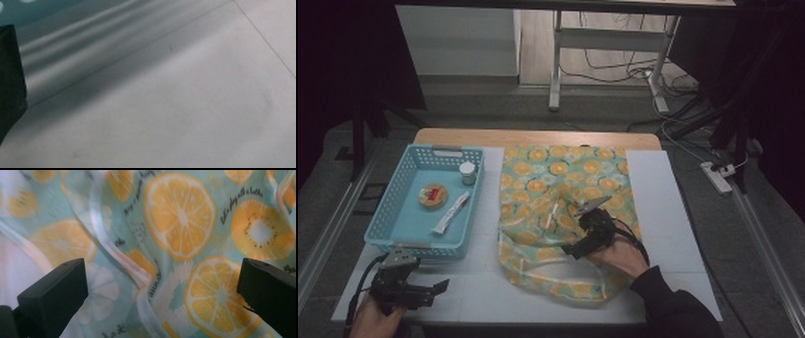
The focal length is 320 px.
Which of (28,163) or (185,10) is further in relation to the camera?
(185,10)

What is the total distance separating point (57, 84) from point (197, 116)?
5.7 cm

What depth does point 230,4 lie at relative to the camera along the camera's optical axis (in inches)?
5.92

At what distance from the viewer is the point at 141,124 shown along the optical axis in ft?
0.408

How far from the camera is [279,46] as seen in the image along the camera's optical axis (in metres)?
0.146

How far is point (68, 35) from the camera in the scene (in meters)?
0.132

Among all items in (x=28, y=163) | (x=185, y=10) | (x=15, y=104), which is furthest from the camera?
(x=185, y=10)

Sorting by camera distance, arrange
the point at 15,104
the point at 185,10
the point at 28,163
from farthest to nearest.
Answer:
1. the point at 185,10
2. the point at 28,163
3. the point at 15,104

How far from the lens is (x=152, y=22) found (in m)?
0.141

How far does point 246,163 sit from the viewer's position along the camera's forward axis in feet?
0.412

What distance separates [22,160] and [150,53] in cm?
6.4

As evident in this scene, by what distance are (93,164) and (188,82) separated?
50mm

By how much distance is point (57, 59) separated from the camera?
12.8 centimetres

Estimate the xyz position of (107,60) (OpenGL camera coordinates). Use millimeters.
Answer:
(-17, 10, -131)

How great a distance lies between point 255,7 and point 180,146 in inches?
3.07

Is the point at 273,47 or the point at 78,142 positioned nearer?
the point at 78,142

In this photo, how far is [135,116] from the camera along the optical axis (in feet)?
0.411

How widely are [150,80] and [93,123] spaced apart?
2.9cm

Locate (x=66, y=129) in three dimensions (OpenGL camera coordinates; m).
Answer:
(-0.030, -0.017, -0.120)

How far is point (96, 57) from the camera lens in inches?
5.15

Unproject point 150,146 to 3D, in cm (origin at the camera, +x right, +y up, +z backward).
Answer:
(0.1, -2.4, -12.2)

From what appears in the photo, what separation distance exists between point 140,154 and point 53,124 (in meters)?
0.034
